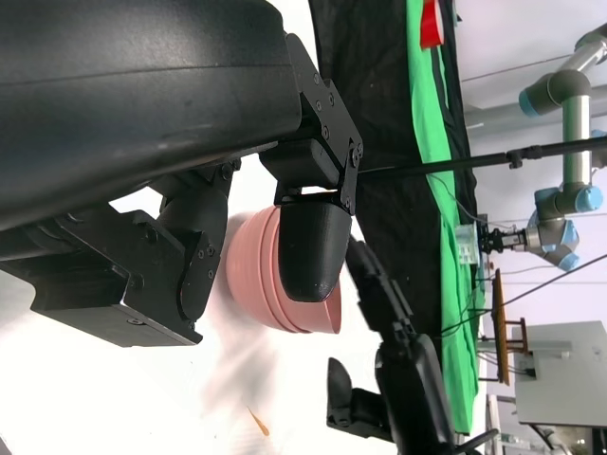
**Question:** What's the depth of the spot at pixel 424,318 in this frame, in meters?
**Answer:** 1.03

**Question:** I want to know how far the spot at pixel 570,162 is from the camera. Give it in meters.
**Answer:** 1.21

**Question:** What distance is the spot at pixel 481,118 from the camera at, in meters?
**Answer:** 2.14

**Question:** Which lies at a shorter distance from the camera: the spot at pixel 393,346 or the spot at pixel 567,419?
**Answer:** spot at pixel 393,346

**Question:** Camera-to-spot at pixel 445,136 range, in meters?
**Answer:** 1.08

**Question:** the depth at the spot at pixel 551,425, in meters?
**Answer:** 1.29

